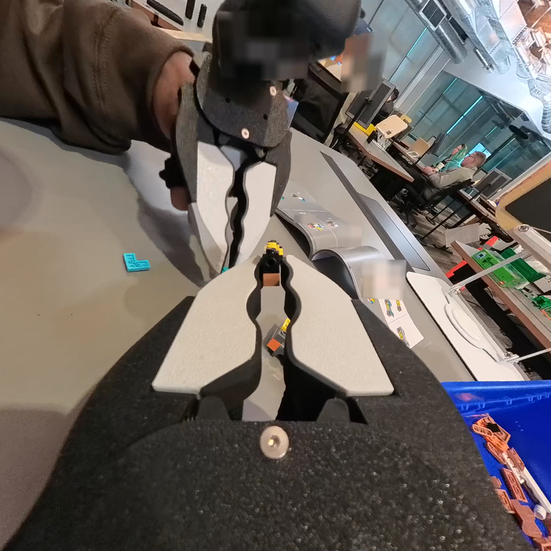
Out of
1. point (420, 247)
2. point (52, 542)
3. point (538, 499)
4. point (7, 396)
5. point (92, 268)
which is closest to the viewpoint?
point (52, 542)

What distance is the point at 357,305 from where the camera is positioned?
94mm

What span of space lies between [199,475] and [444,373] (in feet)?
1.214

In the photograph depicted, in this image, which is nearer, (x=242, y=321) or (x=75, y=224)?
(x=242, y=321)

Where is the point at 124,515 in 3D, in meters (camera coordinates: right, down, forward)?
(-0.025, 0.040, 0.041)

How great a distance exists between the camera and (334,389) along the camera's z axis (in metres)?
0.065

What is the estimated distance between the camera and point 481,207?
3.523m

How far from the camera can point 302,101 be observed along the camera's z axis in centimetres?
205.5

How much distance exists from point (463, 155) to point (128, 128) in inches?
190.41

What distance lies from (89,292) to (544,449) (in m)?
0.460

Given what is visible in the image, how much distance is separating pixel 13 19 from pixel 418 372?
1.164 ft

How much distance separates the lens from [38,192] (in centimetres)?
19.3

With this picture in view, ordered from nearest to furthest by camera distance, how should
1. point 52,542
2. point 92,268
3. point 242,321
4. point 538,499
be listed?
point 52,542, point 242,321, point 92,268, point 538,499

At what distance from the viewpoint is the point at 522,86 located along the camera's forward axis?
191.07 inches

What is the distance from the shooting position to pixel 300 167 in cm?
54.4

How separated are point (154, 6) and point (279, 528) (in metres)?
2.010

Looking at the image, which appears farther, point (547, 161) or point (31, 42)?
point (547, 161)

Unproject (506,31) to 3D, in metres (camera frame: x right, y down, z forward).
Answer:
(3.828, -4.064, 3.990)

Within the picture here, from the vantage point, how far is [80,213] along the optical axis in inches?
7.89

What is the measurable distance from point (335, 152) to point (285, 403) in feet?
2.702

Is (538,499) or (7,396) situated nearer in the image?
(7,396)

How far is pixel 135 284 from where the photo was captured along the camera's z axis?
186 mm

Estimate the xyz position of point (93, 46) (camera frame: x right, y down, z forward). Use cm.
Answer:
(-14.9, -18.8, 19.5)
